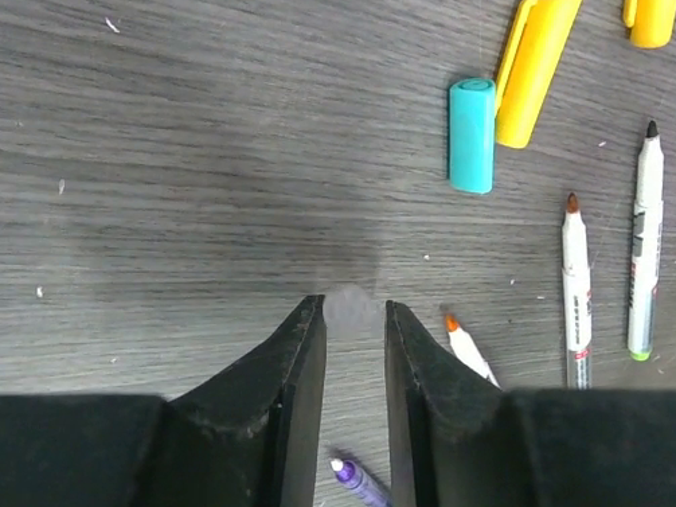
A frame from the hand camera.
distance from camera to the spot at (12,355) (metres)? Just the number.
0.131
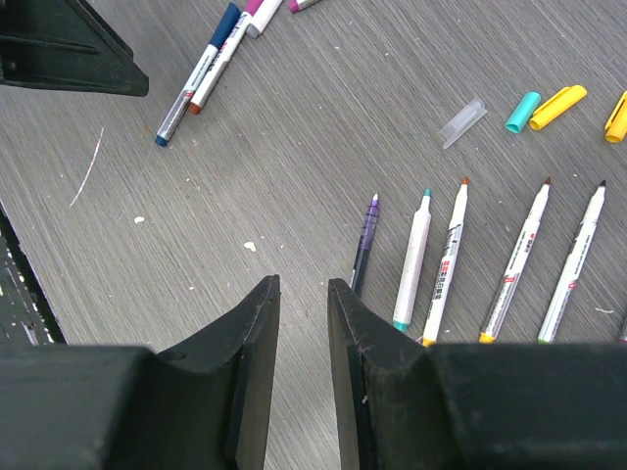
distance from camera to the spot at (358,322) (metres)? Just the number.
0.096
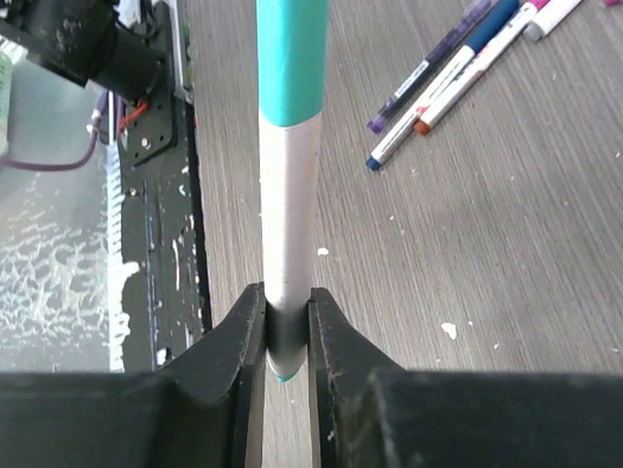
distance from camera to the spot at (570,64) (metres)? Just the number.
0.278
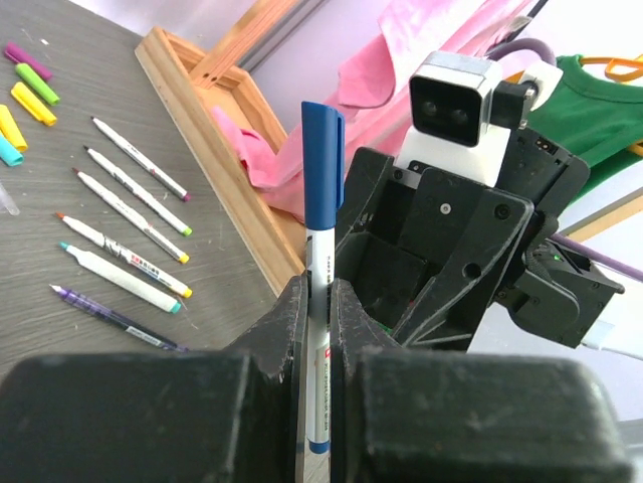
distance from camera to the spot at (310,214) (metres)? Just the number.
0.133
